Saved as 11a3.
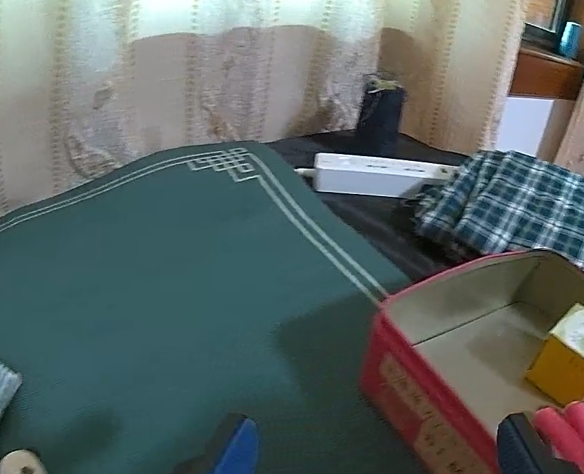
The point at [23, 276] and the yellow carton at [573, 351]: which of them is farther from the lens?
point at [23, 276]

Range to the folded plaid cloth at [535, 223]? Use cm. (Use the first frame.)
32.2

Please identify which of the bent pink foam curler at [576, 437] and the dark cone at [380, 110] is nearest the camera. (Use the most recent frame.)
bent pink foam curler

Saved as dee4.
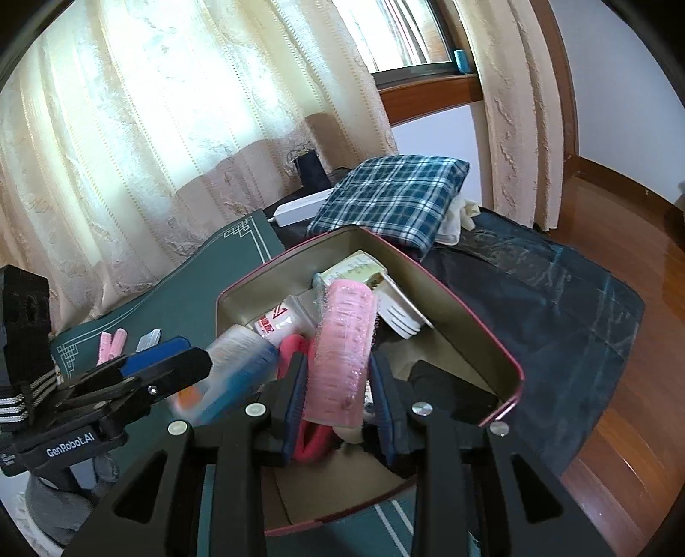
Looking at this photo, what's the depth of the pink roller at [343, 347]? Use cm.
11.4

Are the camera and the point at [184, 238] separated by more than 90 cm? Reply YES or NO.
NO.

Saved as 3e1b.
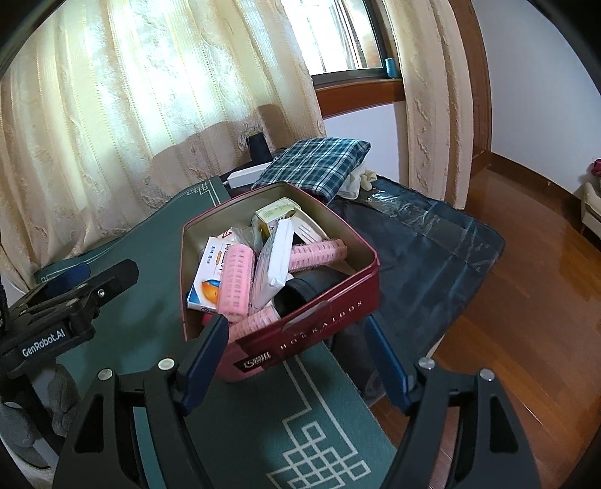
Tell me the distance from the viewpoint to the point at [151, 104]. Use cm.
43.8

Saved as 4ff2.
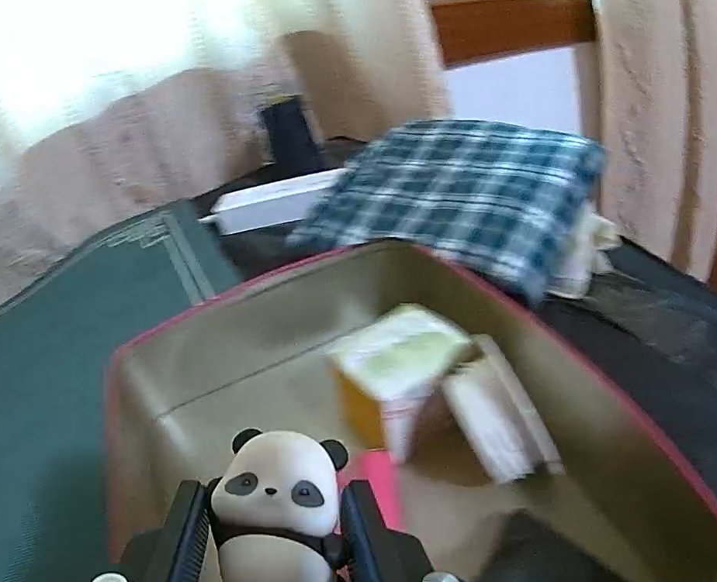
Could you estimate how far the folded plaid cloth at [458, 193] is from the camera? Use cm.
29.4

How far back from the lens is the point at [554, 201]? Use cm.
25.8

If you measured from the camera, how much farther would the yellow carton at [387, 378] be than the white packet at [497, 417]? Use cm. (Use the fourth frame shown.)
2.8

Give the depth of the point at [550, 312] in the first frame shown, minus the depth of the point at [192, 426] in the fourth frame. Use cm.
3.9

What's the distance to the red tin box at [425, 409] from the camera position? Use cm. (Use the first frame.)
18.6

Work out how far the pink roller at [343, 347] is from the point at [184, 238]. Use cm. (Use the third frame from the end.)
58.1

